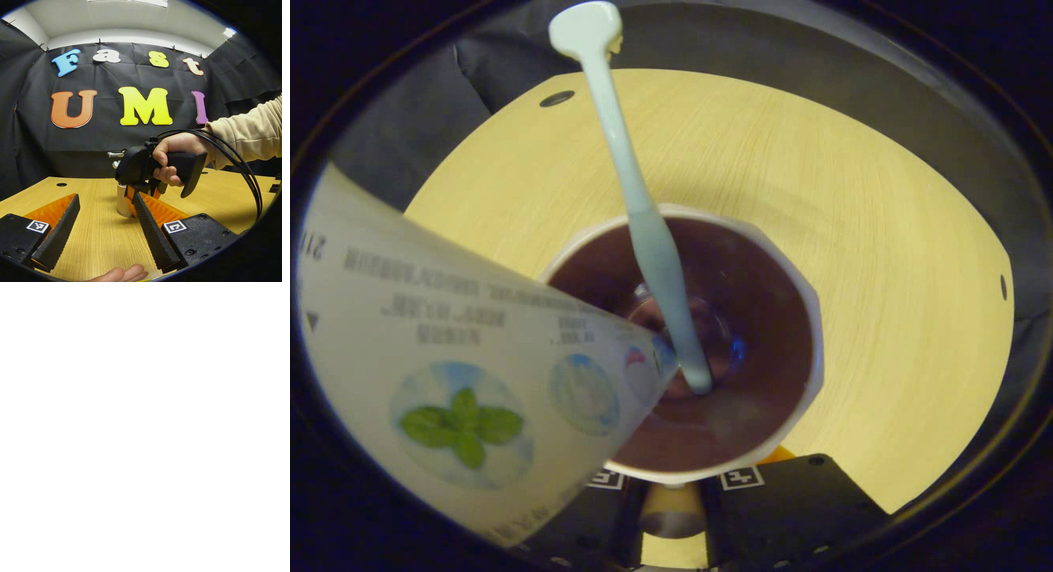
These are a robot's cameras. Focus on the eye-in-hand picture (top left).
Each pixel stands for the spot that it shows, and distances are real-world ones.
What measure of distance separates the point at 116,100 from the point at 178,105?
45.9 centimetres

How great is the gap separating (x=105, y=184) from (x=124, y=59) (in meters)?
1.06

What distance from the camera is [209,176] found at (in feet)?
2.09

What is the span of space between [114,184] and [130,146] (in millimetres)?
278

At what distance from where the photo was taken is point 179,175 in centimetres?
17.2

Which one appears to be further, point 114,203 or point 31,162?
point 31,162

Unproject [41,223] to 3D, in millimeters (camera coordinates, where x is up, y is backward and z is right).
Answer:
(-69, -47, -64)

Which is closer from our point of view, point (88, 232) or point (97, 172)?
point (88, 232)

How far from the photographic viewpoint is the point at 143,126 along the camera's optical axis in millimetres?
780

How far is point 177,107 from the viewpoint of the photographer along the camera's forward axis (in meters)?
0.86

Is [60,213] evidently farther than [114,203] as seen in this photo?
No

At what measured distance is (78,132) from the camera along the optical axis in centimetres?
63.7

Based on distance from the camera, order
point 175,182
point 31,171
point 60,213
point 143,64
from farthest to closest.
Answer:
1. point 143,64
2. point 31,171
3. point 175,182
4. point 60,213

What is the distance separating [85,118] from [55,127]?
7.62 inches

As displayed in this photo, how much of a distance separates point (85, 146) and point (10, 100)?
0.59 metres

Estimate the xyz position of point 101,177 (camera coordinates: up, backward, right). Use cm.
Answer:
(-24.7, -66.3, -22.5)

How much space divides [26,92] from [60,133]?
0.43 m

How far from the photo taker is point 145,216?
9.6 centimetres

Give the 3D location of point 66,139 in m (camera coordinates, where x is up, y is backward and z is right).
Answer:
(0.013, -0.606, -0.414)

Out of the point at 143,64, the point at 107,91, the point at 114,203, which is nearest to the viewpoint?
the point at 114,203

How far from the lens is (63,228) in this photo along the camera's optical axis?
0.199 ft

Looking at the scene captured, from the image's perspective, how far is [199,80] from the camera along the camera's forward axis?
996 millimetres

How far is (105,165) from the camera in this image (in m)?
0.67
